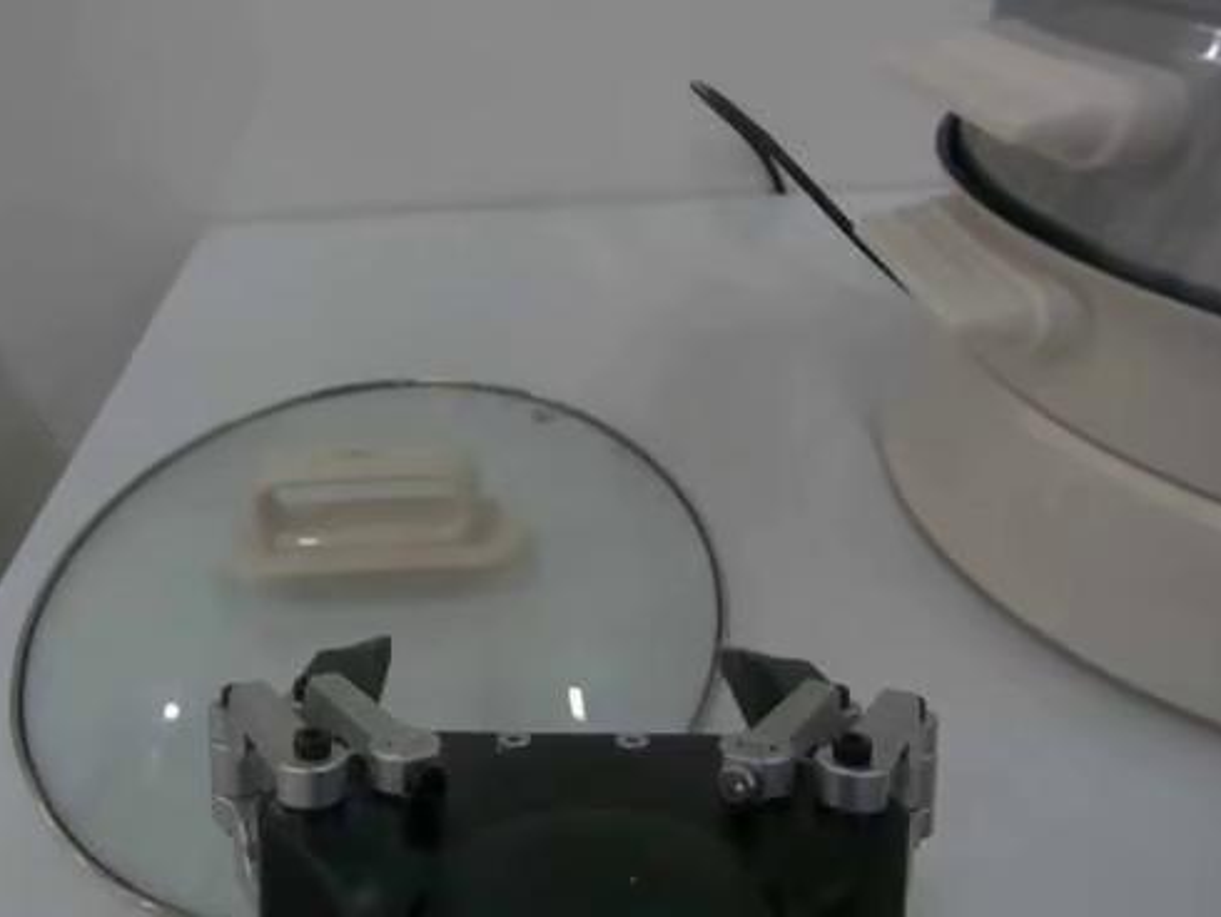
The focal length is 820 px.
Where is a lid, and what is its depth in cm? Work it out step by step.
Pixel: (429, 514)
Edges: (19, 756), (676, 486)
Size in the image = √((676 - 19)² + (756 - 486)²) = 710 px
Physical size ≈ 27.1 cm
Depth = focal length × physical size / size in the image = 820 × 27.1 / 710 = 31.3 cm
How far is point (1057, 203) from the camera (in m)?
0.244
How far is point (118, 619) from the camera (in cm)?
31.9
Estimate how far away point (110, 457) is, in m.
0.406
